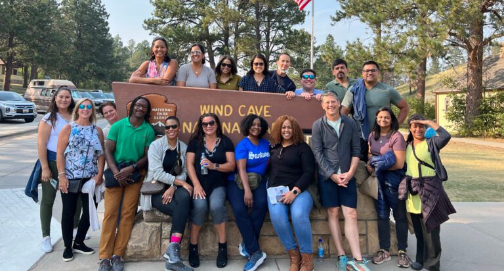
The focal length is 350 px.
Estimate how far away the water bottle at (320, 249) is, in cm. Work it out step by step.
Edge pixels: (320, 237), (320, 259)
Actual size: about 22.2 cm
Size in the image = 259 - 237 = 22 px
Distance from the camera = focal length * actual size / size in the image = 350 * 22.2 / 22 = 353.2 cm
